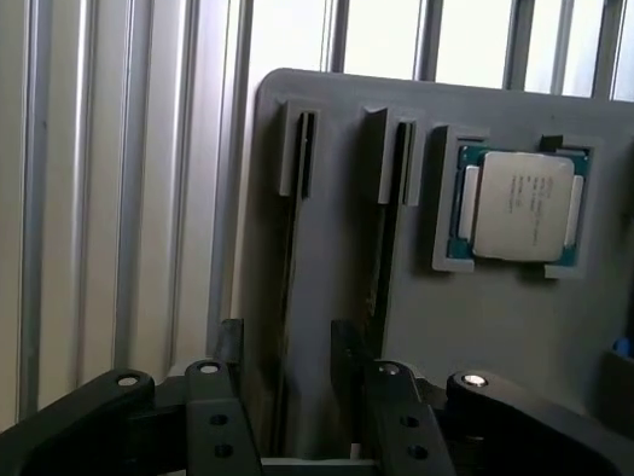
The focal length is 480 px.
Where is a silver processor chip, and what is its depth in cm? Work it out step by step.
Position in the image: (525, 189)
Opposite edges: (516, 260), (529, 153)
Size in pixels = sqrt((529 - 516)**2 + (260 - 153)**2) = 108 px
Real size ~ 4.2 cm
Depth = focal length * real size / size in pixels = 480 * 4.2 / 108 = 18.7 cm
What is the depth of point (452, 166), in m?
0.19
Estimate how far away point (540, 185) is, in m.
0.18
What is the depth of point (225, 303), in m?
0.21
